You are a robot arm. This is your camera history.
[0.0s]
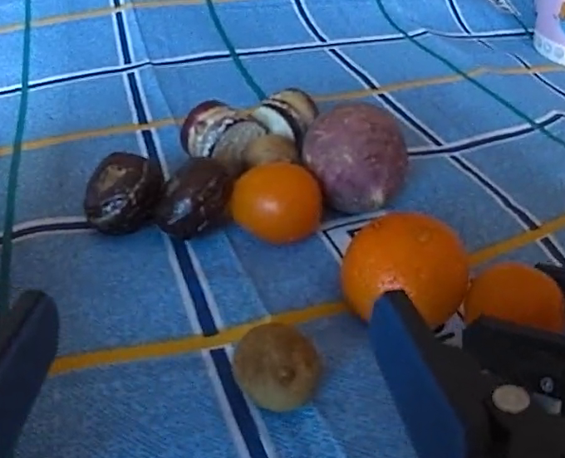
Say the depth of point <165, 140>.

Roughly 0.276 m.

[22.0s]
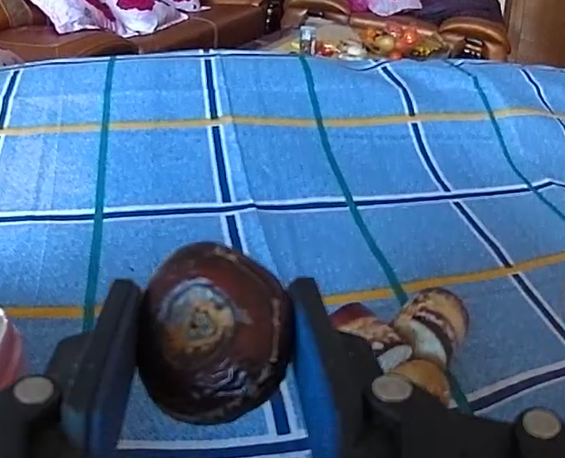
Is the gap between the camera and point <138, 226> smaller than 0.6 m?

Yes.

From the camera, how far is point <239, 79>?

Roughly 0.378 m.

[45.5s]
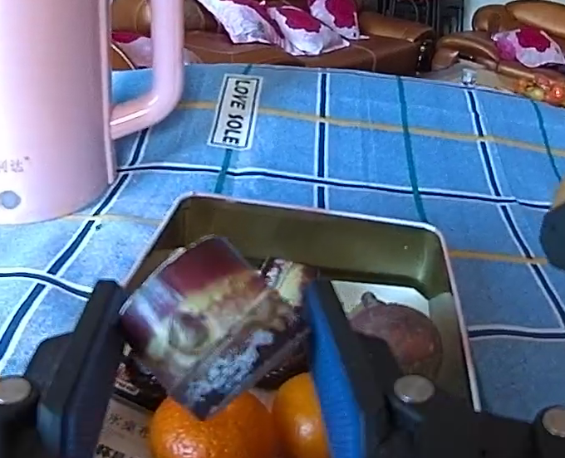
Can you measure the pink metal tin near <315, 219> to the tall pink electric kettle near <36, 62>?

Roughly 0.198 m.

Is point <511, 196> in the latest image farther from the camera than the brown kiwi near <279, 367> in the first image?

Yes.

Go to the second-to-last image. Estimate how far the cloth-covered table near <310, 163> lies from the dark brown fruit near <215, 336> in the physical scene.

Roughly 0.246 m.

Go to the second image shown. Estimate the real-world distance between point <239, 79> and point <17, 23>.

Roughly 2.088 m.

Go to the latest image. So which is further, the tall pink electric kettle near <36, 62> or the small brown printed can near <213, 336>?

The tall pink electric kettle.

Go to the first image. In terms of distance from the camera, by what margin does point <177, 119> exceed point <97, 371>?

Roughly 0.132 m.

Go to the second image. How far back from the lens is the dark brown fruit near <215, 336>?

Roughly 0.107 m.

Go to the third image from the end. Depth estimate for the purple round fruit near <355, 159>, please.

Roughly 0.207 m.

